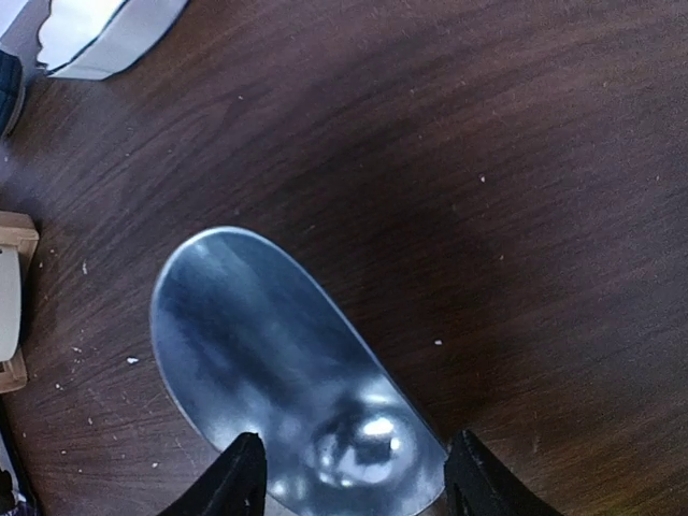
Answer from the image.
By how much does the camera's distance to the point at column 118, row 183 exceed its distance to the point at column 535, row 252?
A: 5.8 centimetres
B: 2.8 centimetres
A
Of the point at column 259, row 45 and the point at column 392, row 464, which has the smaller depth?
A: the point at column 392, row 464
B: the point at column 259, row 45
A
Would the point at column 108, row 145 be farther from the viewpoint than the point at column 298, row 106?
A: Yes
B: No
A
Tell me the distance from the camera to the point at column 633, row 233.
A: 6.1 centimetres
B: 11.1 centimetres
B
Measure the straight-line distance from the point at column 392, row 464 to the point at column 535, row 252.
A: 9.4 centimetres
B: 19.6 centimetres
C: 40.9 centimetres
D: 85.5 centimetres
A
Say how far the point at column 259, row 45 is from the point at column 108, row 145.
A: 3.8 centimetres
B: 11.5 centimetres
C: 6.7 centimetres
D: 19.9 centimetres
B
